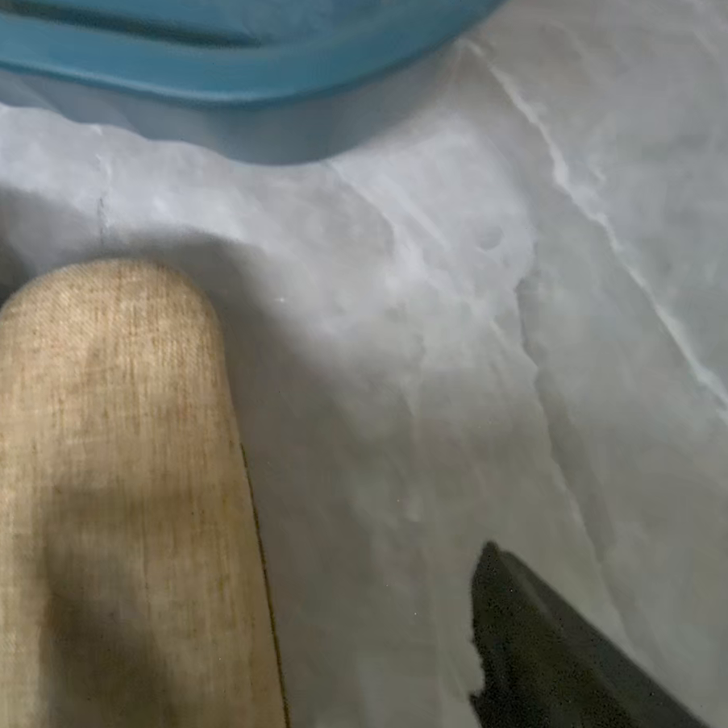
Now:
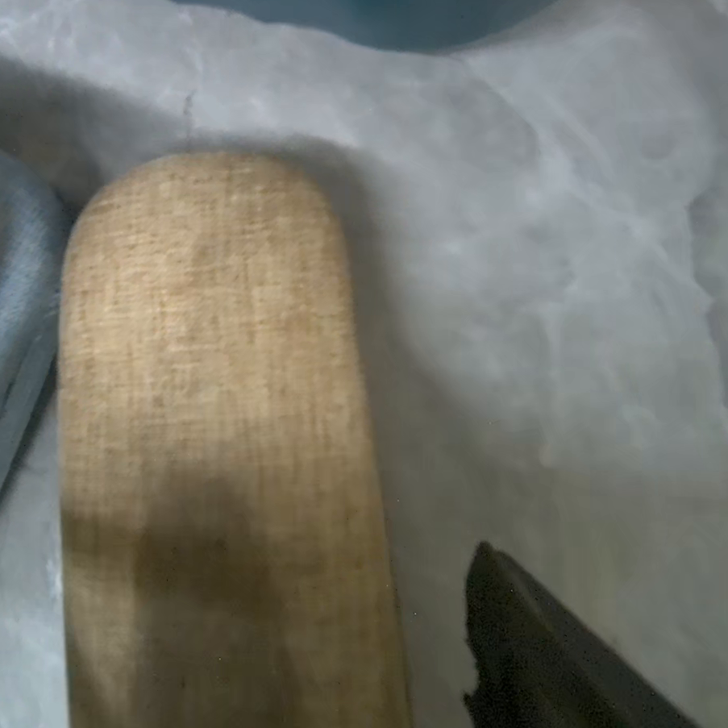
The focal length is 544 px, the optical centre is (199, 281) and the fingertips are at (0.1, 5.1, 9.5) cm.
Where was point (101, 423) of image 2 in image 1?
[10, 511]
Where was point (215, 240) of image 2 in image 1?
[106, 343]
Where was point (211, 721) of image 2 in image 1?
out of view
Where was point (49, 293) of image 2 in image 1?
out of view
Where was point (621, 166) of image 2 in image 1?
[461, 254]
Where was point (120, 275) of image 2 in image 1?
[25, 376]
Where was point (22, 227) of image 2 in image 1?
out of view
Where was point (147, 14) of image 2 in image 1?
[63, 126]
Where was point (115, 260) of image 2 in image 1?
[22, 362]
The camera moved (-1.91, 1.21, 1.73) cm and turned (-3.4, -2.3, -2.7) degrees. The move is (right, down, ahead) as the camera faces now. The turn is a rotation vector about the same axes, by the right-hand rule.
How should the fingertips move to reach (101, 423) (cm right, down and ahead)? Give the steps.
Same point in image 1: (10, 511)
Lens distortion: small
Without the rotation = (10, 511) rotated by (3.4, 2.3, 2.7) degrees = (29, 463)
Parallax in x = 29 - 101 = -72 px
Pixels from centre = 29 - 199 = -170 px
Depth = (focal length * move right - pixels from centre * move ahead) / parallax = (544 * (-1.91) - (-170) * 1.73) / (-72) = (-1039.04 - (-294.1)) / (-72) = -744.94 / (-72) = 10.3 cm
Right of the camera ≈ -1.9 cm
Down from the camera ≈ 2.5 cm
Offset = (right, down, depth) - fingertips = (-1.9, 2.5, 10.3) - (0.1, 5.1, 9.5) = (-2.0, -2.6, 0.8) cm
Would the fingertips close on that exact spot? no
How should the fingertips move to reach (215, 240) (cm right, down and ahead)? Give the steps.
Same point in image 1: (106, 343)
Lens distortion: small
Without the rotation = (106, 343) rotated by (3.4, 2.3, 2.7) degrees = (127, 306)
Parallax in x = 127 - 215 = -88 px
Pixels from centre = 127 - 199 = -72 px
Depth = (focal length * move right - pixels from centre * move ahead) / parallax = (544 * (-1.91) - (-72) * 1.73) / (-88) = (-1039.04 - (-124.56)) / (-88) = -914.48 / (-88) = 10.4 cm
Right of the camera = (x - centre x) * depth / focal length = (215 - 199) * 10.4 / 544 = 0.3 cm
Down from the camera = (y - centre y) * depth / focal length = (240 - 281) * 10.4 / 544 = -0.8 cm
Offset = (right, down, depth) - fingertips = (0.3, -0.8, 10.4) - (0.1, 5.1, 9.5) = (0.2, -5.9, 0.9) cm
Would the fingertips close on that exact spot? no
